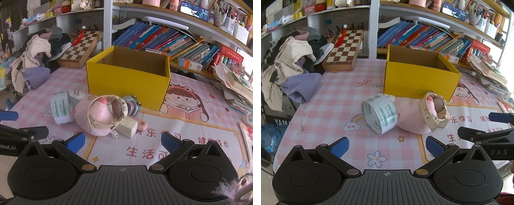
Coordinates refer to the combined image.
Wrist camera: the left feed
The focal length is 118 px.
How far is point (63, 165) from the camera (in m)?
0.053
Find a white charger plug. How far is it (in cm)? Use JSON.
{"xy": [77, 96], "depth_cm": 30.7}
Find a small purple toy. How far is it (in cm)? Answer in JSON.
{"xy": [133, 105], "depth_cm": 30.6}
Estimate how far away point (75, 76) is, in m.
0.480
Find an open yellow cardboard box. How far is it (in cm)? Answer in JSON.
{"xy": [128, 82], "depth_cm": 31.8}
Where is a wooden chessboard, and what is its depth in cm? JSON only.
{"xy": [80, 49], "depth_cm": 53.6}
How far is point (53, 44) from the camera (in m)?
0.511
